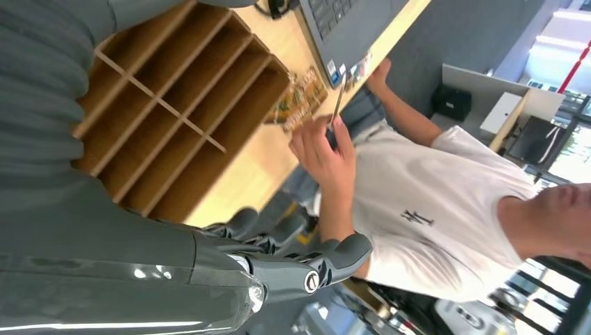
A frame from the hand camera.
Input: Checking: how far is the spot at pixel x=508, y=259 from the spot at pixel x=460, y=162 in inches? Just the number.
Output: 8.4
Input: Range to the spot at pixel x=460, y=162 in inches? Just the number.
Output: 27.3
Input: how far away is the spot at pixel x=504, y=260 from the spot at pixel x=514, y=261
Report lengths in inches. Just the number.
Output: 0.7
